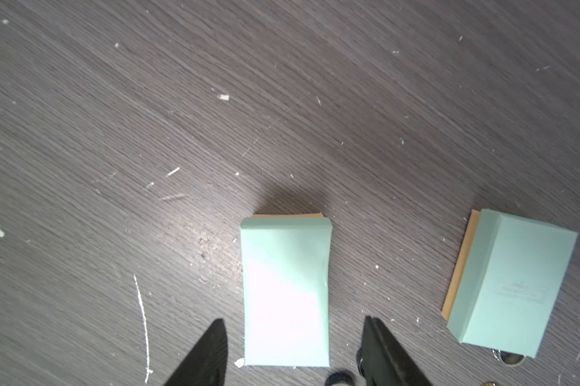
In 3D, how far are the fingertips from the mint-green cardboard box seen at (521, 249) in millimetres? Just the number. 144
